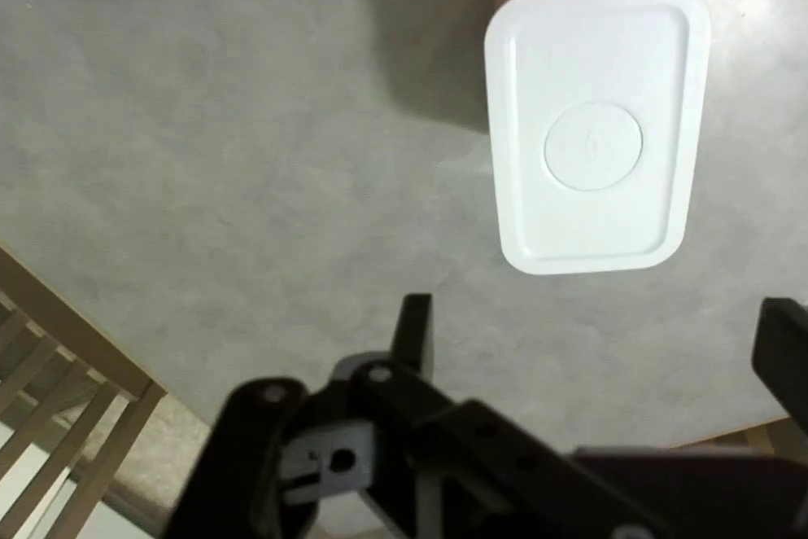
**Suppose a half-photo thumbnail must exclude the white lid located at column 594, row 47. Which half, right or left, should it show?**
Left

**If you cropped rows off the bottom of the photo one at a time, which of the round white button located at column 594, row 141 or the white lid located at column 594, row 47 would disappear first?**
The round white button

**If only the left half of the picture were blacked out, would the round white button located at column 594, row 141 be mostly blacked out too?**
No

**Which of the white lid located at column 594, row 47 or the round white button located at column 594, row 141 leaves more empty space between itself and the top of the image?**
The round white button

